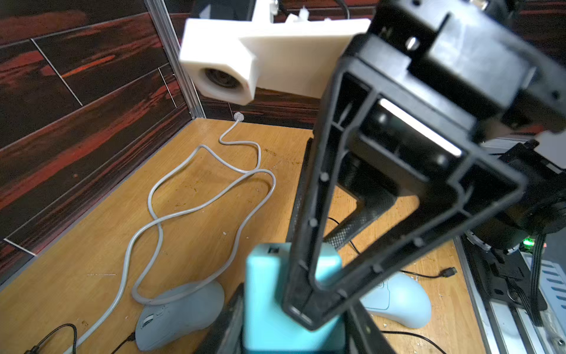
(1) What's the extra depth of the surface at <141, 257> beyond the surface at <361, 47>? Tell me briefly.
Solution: That's about 10.8 inches.
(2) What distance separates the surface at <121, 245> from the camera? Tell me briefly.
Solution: 13.9 inches, roughly.
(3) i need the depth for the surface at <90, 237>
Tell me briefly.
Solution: It's roughly 14.5 inches from the lens.
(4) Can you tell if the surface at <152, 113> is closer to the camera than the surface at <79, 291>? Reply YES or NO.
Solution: NO
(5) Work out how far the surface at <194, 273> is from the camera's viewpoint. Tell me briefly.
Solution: Its depth is about 12.3 inches.
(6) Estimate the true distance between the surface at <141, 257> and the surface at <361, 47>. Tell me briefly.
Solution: Best guess: 16.5 inches.
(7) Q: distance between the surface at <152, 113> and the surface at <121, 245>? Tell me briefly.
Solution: 13.5 inches
